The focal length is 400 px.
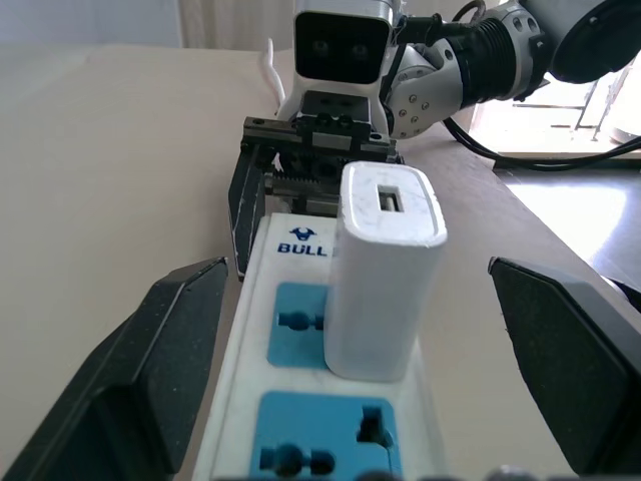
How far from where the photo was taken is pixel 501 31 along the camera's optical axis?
0.863ft

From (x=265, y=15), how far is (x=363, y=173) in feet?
3.368

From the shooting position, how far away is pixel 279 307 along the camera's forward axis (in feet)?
0.409

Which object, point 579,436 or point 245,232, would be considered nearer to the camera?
point 579,436

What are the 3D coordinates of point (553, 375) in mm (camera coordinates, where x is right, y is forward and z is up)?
(46, 77, -26)

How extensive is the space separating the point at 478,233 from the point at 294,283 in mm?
151

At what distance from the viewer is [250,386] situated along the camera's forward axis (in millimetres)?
104

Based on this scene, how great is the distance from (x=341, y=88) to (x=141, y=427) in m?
0.171

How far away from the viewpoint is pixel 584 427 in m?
0.067

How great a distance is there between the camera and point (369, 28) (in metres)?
0.164

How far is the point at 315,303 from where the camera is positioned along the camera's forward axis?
0.127 metres

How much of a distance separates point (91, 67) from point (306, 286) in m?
0.506

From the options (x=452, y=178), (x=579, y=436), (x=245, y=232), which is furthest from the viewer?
(x=452, y=178)

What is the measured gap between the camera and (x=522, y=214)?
263 millimetres

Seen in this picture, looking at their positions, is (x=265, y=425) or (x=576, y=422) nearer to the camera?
(x=576, y=422)

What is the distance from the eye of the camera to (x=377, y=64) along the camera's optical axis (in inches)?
7.05

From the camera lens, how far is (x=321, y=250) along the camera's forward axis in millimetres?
153

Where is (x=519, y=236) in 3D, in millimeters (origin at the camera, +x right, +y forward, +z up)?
(122, 242, 3)

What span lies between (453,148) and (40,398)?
328mm

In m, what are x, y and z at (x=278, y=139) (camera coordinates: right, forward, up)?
(-0.020, 0.192, 0.050)

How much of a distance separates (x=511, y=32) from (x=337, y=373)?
264 millimetres

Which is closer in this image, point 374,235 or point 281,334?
point 374,235

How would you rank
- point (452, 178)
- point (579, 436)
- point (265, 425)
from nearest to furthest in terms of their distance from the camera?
point (579, 436), point (265, 425), point (452, 178)
